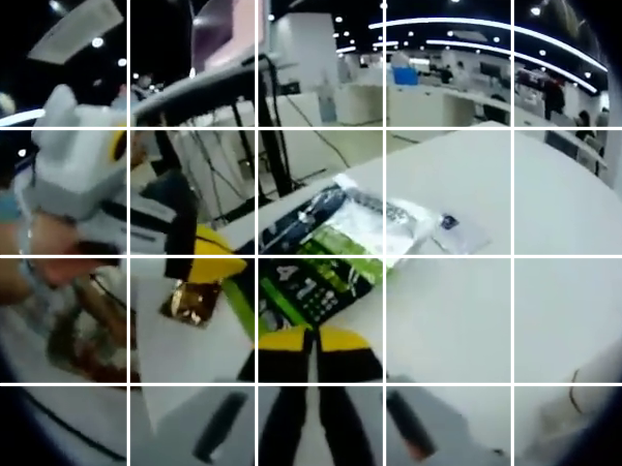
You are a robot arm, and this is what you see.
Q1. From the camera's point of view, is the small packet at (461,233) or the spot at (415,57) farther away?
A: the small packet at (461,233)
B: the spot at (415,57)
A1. B

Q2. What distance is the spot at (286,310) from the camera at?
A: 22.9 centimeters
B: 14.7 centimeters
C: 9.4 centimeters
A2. B

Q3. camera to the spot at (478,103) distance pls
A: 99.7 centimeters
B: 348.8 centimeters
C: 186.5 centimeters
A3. C

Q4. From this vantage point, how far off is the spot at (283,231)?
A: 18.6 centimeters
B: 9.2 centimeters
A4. A

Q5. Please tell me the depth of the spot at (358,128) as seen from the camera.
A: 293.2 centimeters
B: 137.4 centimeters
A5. A

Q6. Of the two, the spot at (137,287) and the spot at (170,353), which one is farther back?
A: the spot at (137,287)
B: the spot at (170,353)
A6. A

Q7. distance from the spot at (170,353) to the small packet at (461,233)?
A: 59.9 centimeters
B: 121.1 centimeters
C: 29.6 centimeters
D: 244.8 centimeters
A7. C

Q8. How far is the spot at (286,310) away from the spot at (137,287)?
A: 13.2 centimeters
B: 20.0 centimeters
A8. B

